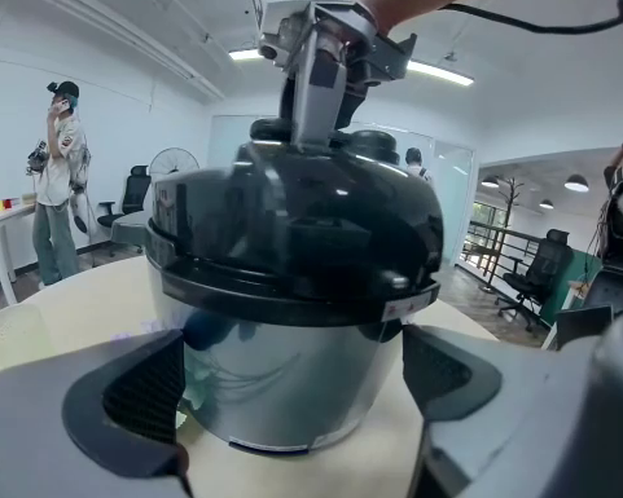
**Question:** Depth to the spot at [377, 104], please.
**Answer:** 10.5ft

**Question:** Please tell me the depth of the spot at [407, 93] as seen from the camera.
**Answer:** 10.0ft

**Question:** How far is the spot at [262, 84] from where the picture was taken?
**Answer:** 10.6ft

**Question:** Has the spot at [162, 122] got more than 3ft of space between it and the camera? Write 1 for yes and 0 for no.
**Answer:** 1

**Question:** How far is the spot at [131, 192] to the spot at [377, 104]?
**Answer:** 14.9ft

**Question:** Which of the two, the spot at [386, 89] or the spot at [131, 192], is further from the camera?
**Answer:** the spot at [386, 89]

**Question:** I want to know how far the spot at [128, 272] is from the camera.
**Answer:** 1.3ft

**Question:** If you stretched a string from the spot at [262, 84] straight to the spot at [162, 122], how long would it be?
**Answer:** 7.0ft

